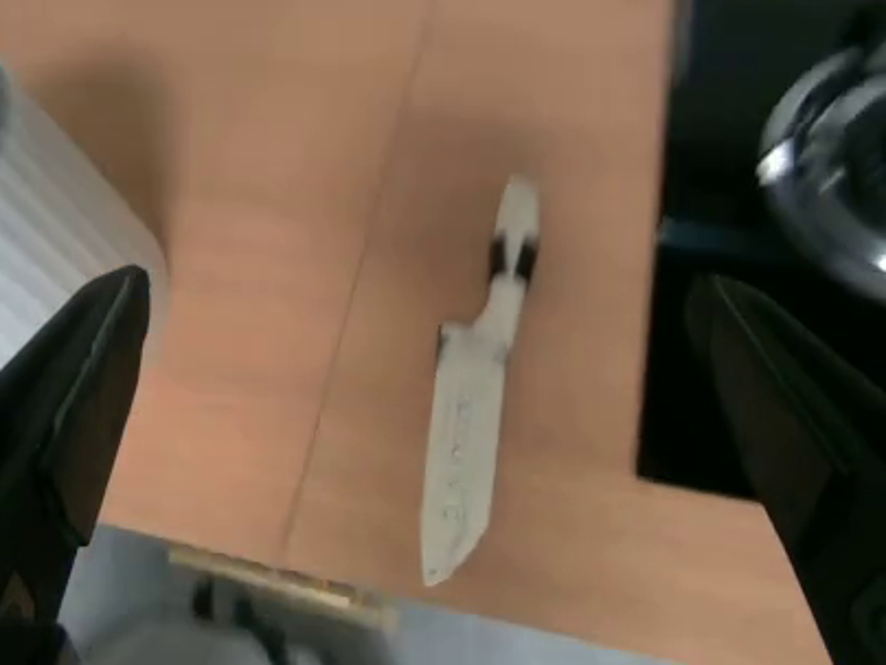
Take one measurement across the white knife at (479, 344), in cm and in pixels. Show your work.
Physical span ≈ 28.1 cm
Endpoints: (436, 582), (509, 180)
Apparent span = √((509 - 436)² + (582 - 180)²) = 409 px
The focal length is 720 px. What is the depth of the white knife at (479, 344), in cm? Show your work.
Depth = focal length × physical span / apparent span = 720 × 28.1 / 409 = 49.5 cm
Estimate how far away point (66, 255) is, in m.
0.39
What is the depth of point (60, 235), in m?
0.38
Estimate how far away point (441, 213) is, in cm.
52.7
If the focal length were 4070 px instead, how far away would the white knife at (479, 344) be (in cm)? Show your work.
Depth = focal length × physical span / apparent span = 4070 × 28.1 / 409 = 279.6 cm
